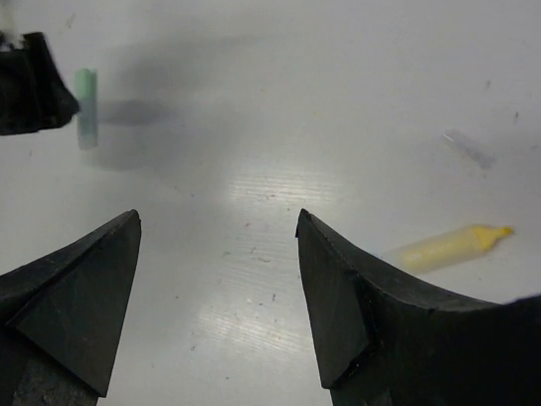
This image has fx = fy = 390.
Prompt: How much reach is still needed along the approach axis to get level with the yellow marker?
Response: around 8.1 cm

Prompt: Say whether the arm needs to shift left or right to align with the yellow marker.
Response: right

